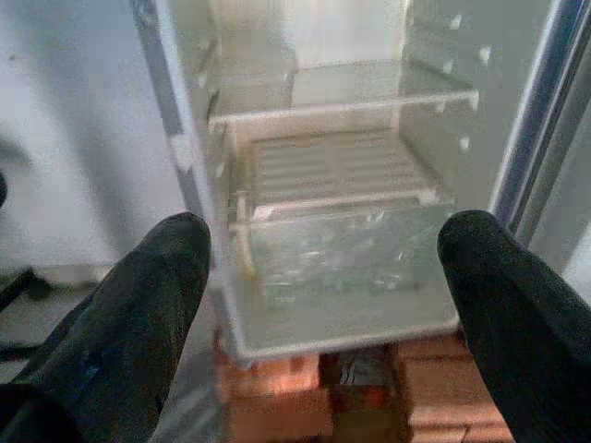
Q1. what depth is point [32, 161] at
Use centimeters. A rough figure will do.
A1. 88 cm

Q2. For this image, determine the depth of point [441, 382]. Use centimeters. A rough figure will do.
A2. 66 cm

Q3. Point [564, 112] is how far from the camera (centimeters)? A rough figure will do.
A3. 40 cm

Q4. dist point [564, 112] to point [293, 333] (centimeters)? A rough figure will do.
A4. 54 cm

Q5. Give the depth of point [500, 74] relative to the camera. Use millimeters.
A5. 456 mm

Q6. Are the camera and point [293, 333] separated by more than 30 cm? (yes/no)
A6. yes

